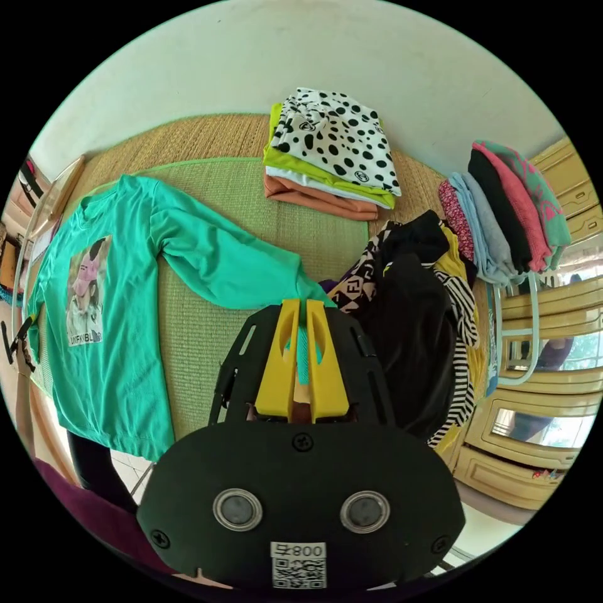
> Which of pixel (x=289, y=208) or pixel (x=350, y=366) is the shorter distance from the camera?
Pixel (x=350, y=366)
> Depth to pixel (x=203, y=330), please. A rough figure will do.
Approx. 29 centimetres
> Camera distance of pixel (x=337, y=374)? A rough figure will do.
Approx. 7 centimetres
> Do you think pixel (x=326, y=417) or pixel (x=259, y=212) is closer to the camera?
Pixel (x=326, y=417)
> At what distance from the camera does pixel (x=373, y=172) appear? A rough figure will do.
Approx. 30 centimetres
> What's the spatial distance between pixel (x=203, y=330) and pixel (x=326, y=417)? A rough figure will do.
Approx. 30 centimetres
